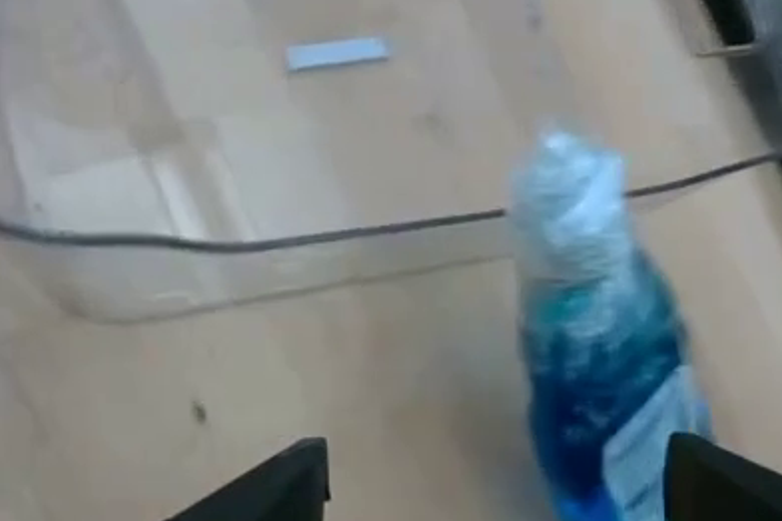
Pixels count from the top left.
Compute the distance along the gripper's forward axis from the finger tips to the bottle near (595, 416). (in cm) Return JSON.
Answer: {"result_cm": 7.3}
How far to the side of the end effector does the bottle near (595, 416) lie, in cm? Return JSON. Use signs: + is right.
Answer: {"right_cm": 3.8}
